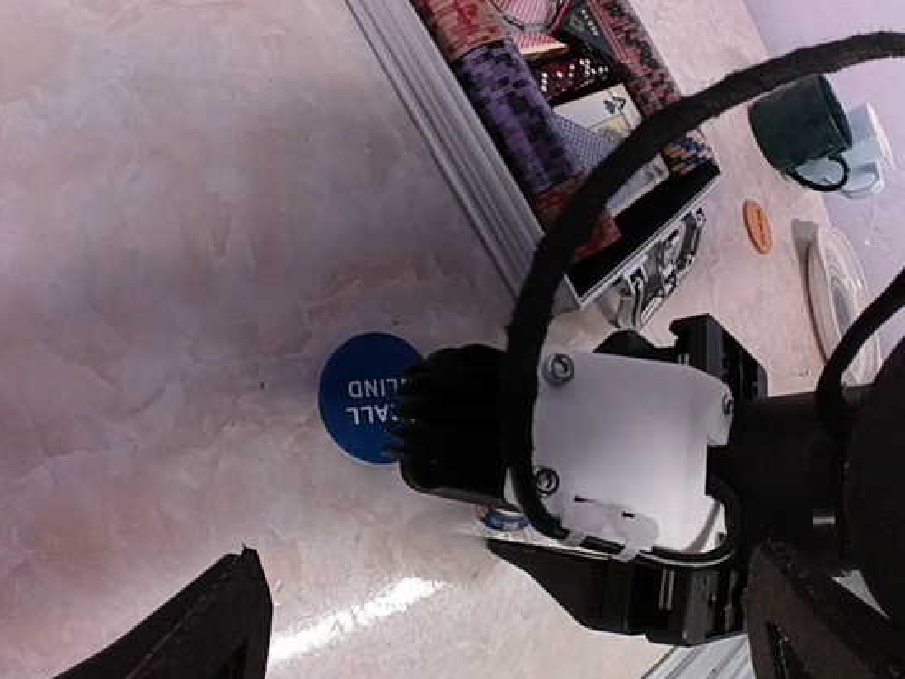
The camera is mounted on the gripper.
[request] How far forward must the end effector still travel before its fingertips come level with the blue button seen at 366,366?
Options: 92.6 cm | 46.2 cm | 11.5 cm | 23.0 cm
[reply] 11.5 cm
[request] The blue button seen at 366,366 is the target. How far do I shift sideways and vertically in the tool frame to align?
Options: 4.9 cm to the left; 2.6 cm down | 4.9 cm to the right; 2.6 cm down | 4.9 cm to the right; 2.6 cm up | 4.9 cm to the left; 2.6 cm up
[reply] 4.9 cm to the left; 2.6 cm down
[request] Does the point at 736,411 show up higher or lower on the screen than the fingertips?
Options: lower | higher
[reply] higher
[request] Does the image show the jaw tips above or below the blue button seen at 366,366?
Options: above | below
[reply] below
